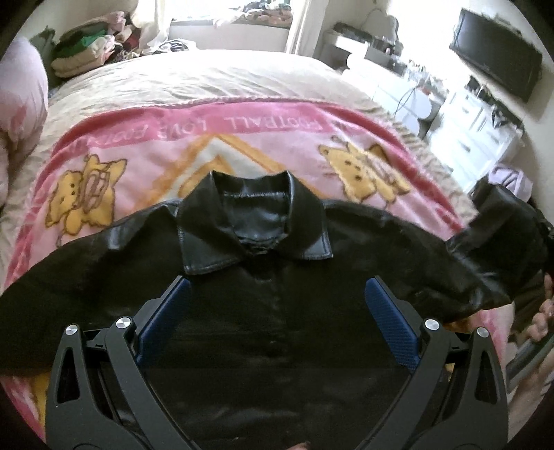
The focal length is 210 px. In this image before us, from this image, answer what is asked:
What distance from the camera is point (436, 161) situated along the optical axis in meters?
0.565

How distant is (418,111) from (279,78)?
1070 mm

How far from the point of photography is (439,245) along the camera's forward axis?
0.291 metres

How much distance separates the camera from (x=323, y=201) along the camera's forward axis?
1.061ft

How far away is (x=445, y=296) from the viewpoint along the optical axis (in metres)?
0.223

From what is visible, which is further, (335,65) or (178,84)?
(335,65)

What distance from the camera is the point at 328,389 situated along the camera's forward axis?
174 mm

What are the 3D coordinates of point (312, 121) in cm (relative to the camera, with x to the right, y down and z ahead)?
(9.4, -25.5, 50.4)

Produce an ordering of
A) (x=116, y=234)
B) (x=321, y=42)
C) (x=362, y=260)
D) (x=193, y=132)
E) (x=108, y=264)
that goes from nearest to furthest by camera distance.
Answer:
(x=108, y=264) → (x=116, y=234) → (x=362, y=260) → (x=193, y=132) → (x=321, y=42)

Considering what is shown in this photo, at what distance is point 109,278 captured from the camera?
185 mm

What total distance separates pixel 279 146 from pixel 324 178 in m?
0.116

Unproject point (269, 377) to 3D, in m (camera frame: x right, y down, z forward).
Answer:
(-0.007, 0.161, 0.176)

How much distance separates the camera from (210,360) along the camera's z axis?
178mm

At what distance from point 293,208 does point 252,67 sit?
882 mm

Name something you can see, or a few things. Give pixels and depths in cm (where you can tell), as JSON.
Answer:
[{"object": "bed", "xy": [194, 80], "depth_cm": 63.5}, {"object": "dark screen", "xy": [495, 66]}, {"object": "pink blanket", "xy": [242, 138], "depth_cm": 41.2}]

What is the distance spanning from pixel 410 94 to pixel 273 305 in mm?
1677

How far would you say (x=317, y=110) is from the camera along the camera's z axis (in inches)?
21.32
